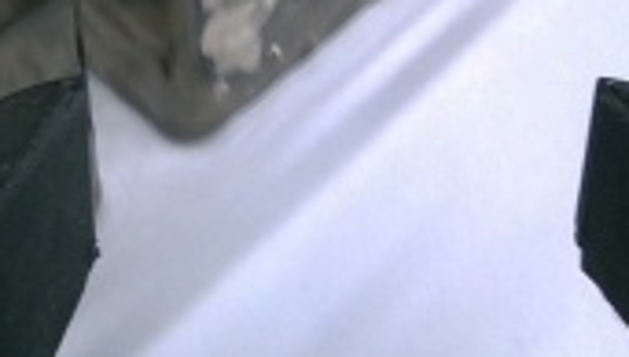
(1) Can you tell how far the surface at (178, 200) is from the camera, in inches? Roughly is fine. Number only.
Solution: 8
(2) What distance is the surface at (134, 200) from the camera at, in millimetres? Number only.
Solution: 198
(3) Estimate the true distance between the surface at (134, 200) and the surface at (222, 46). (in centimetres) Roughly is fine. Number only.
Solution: 4
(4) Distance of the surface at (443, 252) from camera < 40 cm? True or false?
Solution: True.
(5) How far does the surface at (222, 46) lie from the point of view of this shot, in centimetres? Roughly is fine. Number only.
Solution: 19
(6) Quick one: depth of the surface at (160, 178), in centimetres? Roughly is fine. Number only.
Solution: 20
